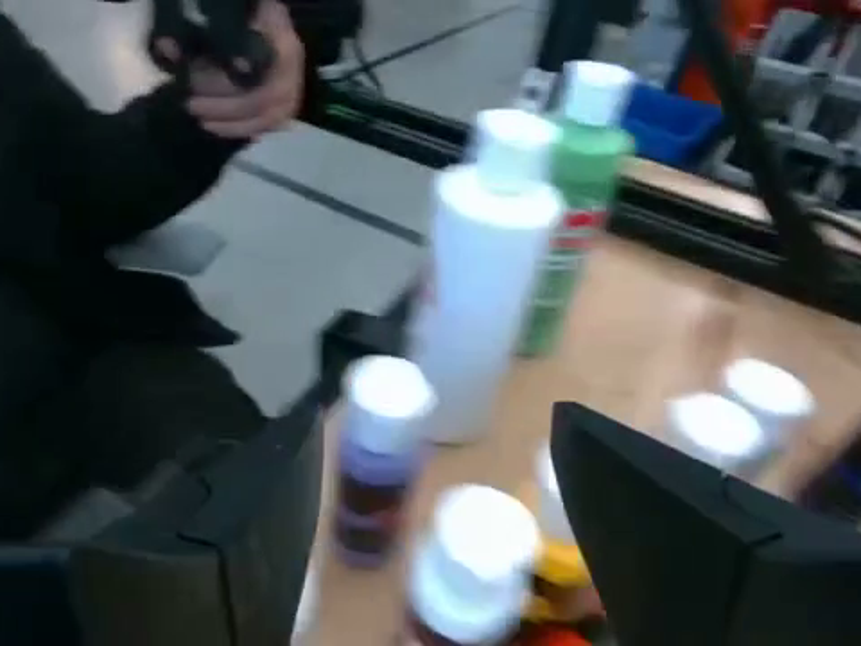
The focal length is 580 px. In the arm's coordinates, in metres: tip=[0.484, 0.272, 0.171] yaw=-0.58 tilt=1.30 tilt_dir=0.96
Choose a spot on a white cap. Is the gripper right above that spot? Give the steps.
White cap: pixel (598, 81)
Spot straight below the gripper: below the image
Offset right in the image ≈ 0.090 m
Offset up in the image ≈ 0.205 m
Image right, in the arm's axes = (cos(yaw), sin(yaw)) = (cos(-0.58), sin(-0.58)) = (0.836, -0.548)
Image up, in the arm's axes = (-sin(yaw), cos(yaw)) = (0.548, 0.836)
Move = offset right × image right + offset up × image up = 0.090 × (0.836, -0.548) + 0.205 × (0.548, 0.836) = (0.188, 0.122) m
Goal = tip + move = (0.484, 0.272) + (0.188, 0.122) = (0.672, 0.394) m
Distance to move = √(0.188² + 0.122²) = 0.224 m
Lined up (within 0.02 m)? 0.224 ≥ 0.02, so no
